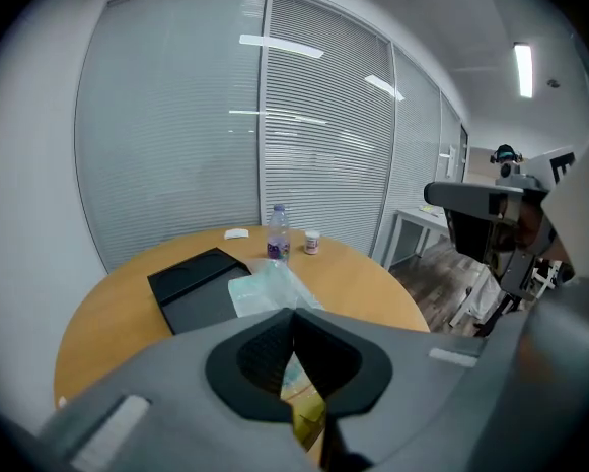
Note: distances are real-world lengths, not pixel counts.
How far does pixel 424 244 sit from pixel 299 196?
1.898m

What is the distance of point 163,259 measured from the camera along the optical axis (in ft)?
1.579

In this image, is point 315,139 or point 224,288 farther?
point 315,139

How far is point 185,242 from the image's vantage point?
63.4 cm

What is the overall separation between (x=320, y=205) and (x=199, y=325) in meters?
0.971

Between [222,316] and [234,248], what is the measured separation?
1.267 ft

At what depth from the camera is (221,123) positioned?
617 mm

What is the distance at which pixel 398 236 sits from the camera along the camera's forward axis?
1.358 meters

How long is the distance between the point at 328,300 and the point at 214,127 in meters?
0.888

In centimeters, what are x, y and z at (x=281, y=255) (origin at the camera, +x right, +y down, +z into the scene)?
(-4.0, 5.8, 45.8)

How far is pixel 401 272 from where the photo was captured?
1508mm

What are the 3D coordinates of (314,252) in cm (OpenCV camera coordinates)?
(7.6, 6.1, 56.7)

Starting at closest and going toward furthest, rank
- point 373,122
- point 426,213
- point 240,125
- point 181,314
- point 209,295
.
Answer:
point 181,314, point 209,295, point 240,125, point 373,122, point 426,213

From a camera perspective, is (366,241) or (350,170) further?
(366,241)

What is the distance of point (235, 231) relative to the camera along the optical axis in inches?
29.01

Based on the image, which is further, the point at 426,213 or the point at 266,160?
the point at 426,213

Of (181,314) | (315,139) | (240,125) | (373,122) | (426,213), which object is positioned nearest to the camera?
(181,314)

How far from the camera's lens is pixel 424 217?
3.567 ft

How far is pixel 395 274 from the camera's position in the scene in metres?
1.480

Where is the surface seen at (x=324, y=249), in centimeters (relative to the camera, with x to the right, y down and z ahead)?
(12.4, 5.4, 61.5)

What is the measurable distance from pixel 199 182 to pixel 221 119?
0.341 metres

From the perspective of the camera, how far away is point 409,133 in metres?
1.118

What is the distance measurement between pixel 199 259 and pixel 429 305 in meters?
1.712
